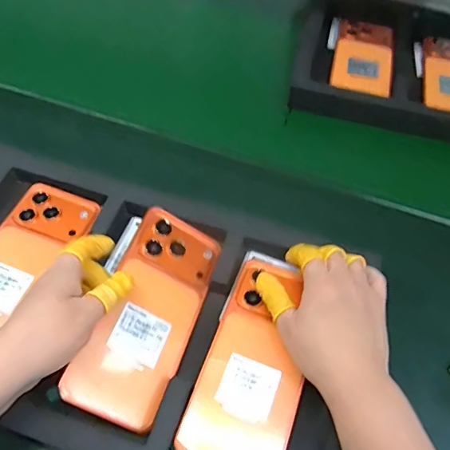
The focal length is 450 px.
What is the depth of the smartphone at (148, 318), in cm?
34.9
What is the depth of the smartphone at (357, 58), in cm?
58.3
